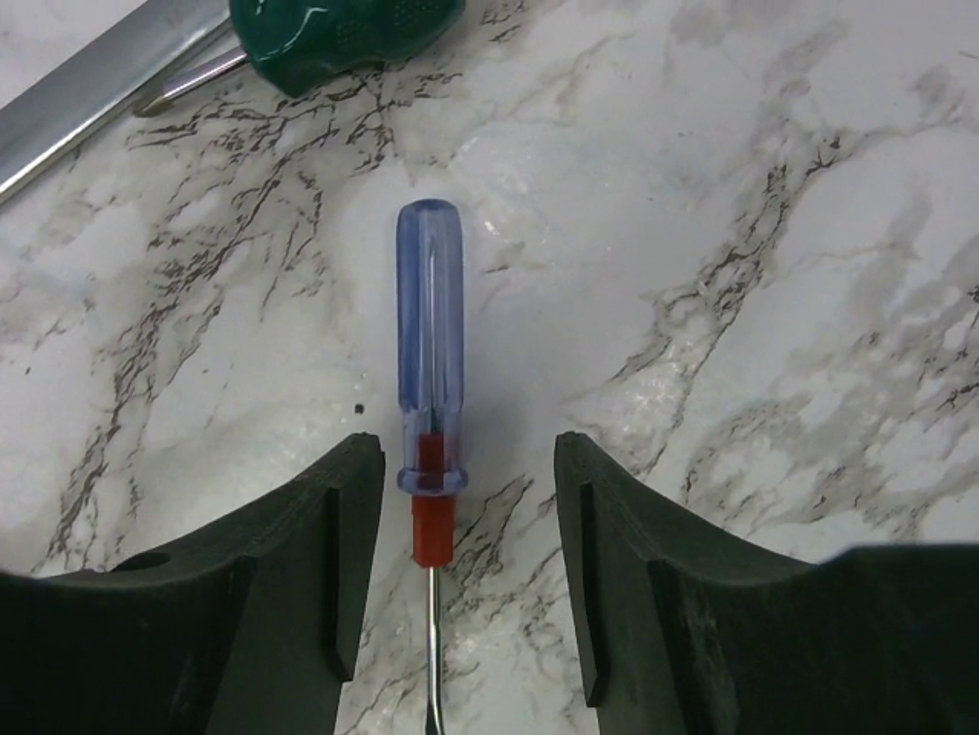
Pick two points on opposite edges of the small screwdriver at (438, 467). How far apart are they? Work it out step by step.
True span ≈ 1.7 cm
Endpoints: (404, 467), (461, 467)
Span in the image = 461 − 404 = 57 px
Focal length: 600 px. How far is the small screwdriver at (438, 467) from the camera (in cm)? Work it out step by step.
Distance from the camera = focal length × true span ÷ span in the image = 600 × 1.7 ÷ 57 = 17.9 cm
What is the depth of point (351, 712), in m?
0.190
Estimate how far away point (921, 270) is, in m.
0.186
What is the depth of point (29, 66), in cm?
17.2
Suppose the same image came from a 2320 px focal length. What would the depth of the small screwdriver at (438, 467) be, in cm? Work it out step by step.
Distance from the camera = focal length × true span ÷ span in the image = 2320 × 1.7 ÷ 57 = 69.2 cm
